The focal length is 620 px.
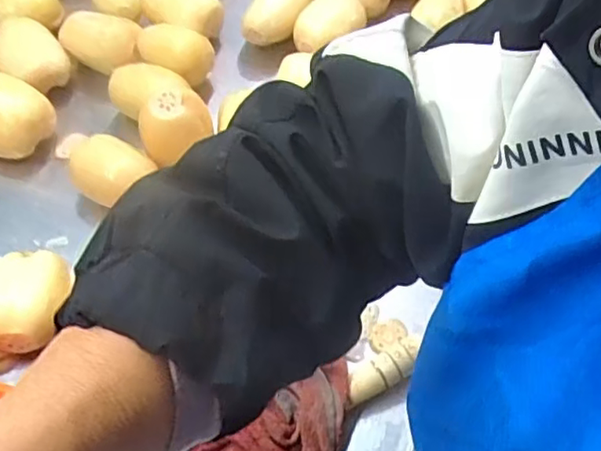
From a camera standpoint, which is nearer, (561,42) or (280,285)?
(561,42)

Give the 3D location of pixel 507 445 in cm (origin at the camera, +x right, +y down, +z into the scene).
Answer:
(7.6, 8.1, 22.9)

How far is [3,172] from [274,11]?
348mm

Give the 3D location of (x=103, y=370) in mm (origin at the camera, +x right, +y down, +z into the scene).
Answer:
(-63, 46, 202)

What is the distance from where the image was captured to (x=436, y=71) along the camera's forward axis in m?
0.249

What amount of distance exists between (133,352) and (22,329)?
13.47 inches

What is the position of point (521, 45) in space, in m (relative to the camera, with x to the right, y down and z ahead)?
(0.070, -0.057, 0.193)

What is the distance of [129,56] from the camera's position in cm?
70.1

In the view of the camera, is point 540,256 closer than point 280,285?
Yes

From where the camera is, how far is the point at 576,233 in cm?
19.5

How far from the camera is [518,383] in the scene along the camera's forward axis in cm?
22.5

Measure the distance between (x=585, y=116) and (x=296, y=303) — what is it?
0.384 feet

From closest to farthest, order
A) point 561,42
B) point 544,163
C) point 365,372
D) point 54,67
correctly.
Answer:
point 561,42 → point 544,163 → point 365,372 → point 54,67

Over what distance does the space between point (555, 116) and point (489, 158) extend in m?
0.033

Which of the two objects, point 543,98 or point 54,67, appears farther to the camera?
point 54,67

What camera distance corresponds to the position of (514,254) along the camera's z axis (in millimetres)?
210

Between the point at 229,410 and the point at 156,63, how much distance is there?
0.546 meters

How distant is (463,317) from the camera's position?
0.761 ft

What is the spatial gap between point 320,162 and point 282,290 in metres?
0.055

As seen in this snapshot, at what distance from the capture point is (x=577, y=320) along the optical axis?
8.10 inches

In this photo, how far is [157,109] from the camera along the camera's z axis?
59.1 centimetres

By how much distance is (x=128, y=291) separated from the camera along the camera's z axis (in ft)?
0.685

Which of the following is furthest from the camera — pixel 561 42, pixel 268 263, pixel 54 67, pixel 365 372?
pixel 54 67
